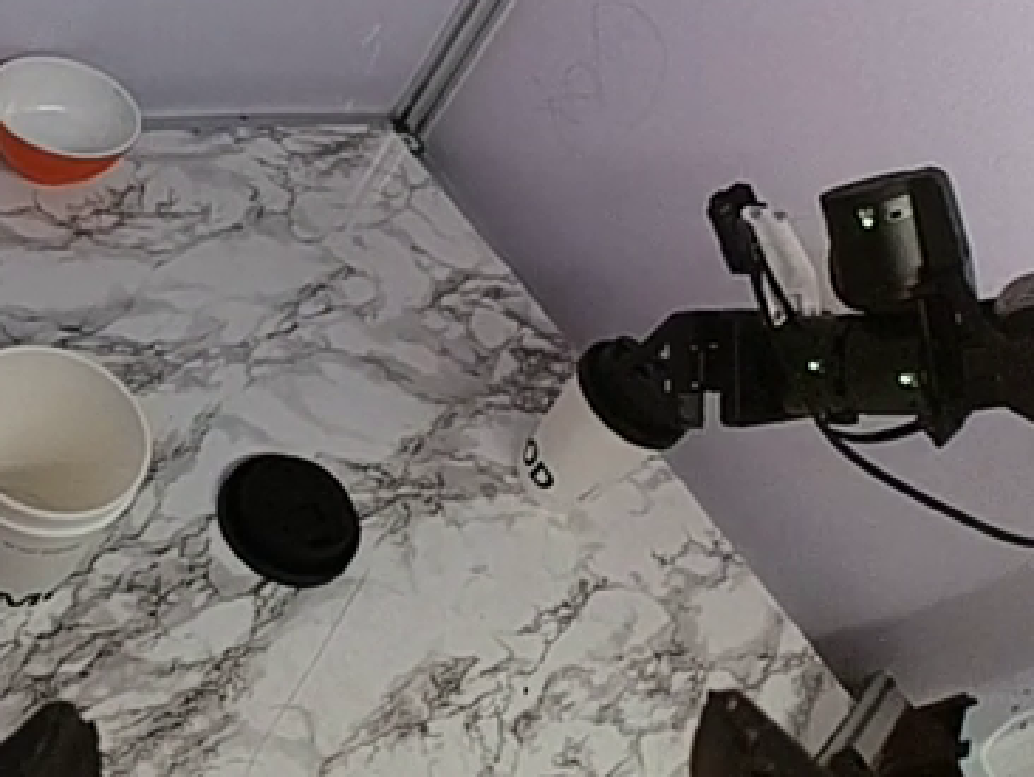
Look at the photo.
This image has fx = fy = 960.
Question: Which side of the image has the black lid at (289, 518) in it, right or left?
A: right
B: left
Answer: B

Question: Starting above the black lid, does the gripper need to move left in the image to reach the cup?
A: no
B: yes
Answer: B

Question: To centre the cup in the shot, which way should the camera pan, right or left?
A: left
B: right
Answer: A

Question: Would the small orange-and-white bowl at (63, 120) mostly fit inside a crop of the image's right half?
A: no
B: yes
Answer: A

